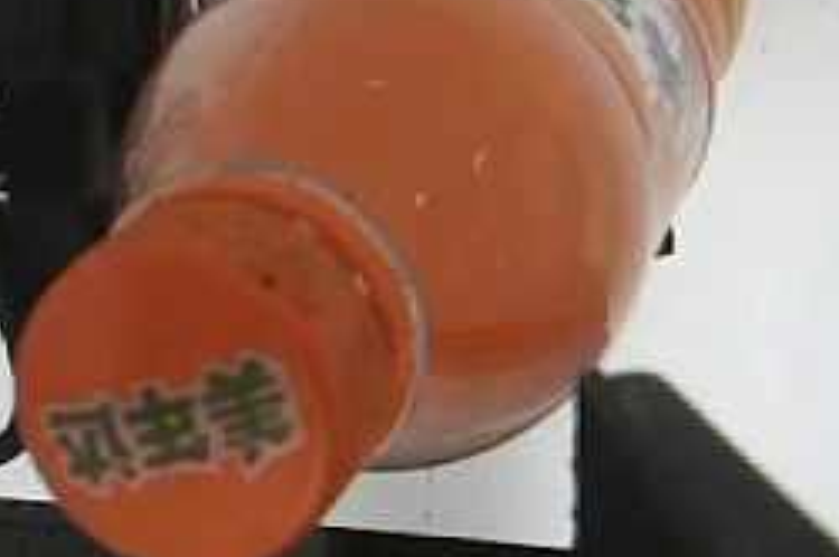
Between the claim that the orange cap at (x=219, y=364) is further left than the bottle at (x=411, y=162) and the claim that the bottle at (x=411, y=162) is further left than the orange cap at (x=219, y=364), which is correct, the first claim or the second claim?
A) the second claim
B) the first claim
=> B
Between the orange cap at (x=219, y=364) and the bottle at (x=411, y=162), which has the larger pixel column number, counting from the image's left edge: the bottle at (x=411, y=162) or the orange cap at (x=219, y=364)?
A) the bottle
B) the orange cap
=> A
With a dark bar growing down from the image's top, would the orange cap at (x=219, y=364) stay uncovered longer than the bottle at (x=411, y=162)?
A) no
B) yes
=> B
